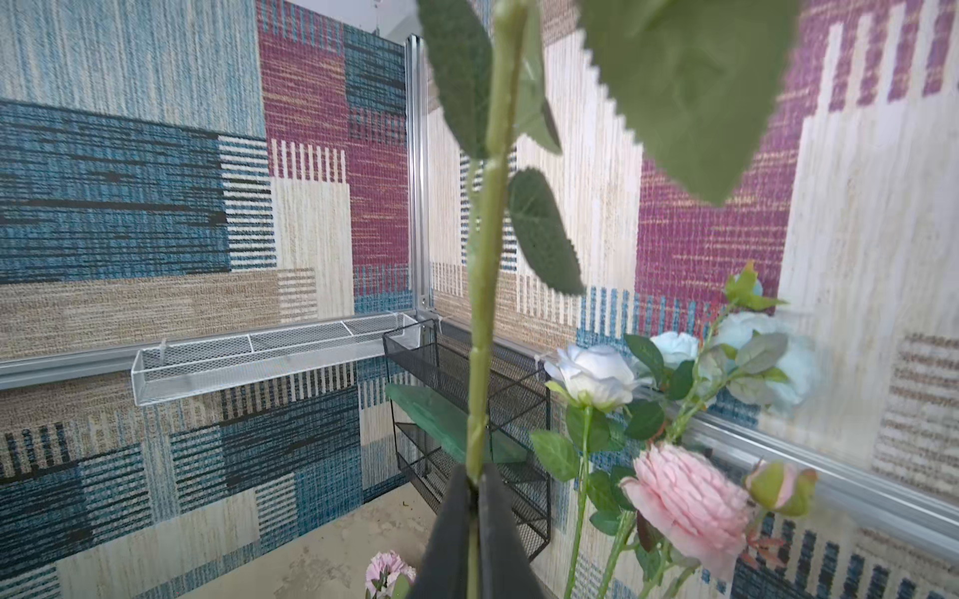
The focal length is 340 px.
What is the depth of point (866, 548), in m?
0.292
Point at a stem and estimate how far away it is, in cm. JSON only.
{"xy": [587, 410], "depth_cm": 31.5}
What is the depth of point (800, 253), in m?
0.293
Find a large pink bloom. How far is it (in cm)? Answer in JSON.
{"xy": [684, 495], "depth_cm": 19.5}
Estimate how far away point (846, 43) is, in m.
0.257
